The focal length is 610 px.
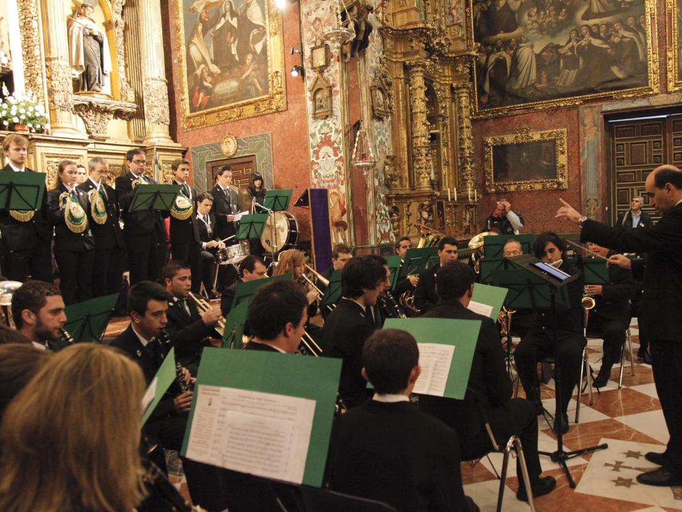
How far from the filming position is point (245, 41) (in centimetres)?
1170

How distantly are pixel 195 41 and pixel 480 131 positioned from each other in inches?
251

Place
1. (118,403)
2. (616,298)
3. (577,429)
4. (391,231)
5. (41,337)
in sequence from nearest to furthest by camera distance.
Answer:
(118,403)
(41,337)
(577,429)
(616,298)
(391,231)

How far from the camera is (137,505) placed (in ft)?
5.04

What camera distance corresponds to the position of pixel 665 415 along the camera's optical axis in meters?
3.70

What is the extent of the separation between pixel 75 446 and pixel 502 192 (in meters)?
12.8

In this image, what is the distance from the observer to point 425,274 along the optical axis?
590 cm

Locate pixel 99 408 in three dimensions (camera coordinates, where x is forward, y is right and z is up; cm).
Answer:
(137, -54, -34)

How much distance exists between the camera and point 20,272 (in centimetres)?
649

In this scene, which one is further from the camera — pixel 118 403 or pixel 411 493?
pixel 411 493

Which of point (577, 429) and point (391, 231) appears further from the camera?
point (391, 231)

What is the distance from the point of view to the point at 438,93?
12.7 meters

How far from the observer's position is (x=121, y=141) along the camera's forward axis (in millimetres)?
12332

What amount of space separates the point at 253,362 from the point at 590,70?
11925 mm

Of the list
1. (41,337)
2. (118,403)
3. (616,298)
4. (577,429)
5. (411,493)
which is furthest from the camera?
(616,298)

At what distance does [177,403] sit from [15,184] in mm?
3630

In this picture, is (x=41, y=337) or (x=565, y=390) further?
(x=565, y=390)

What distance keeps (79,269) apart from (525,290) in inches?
202

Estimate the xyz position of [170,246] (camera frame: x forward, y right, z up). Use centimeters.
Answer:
(903, -253, 15)

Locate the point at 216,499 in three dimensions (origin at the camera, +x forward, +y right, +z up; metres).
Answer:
(3.23, -0.66, -1.29)

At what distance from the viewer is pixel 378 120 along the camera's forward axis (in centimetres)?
1036

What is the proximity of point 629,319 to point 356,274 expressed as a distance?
351cm

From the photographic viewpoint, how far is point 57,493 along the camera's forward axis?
1.33 metres
